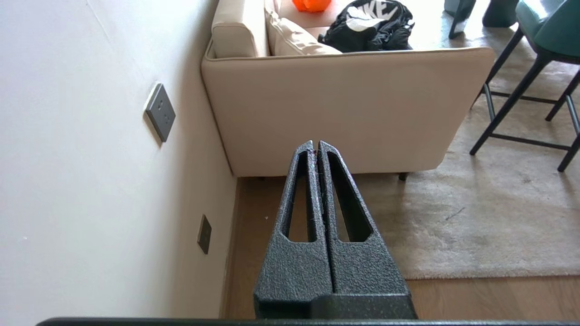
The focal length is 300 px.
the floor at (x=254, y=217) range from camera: 1271 millimeters
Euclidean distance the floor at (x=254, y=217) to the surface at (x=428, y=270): 711 millimeters
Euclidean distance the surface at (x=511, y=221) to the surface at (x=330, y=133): 856 millimeters
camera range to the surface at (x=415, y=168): 1186 millimeters
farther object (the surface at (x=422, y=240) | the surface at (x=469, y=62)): The surface at (x=422, y=240)
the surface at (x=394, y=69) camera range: 836 millimeters
